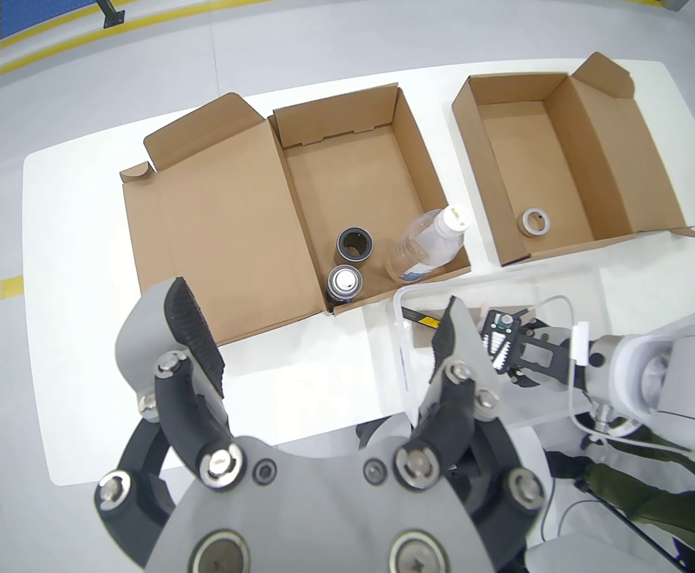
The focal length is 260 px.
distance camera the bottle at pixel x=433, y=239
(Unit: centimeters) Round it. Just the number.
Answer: 28
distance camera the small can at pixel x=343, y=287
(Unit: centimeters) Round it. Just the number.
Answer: 32
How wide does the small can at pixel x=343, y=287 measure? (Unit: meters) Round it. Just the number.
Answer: 0.04
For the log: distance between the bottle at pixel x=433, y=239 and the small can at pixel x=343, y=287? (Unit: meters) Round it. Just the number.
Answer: 0.11
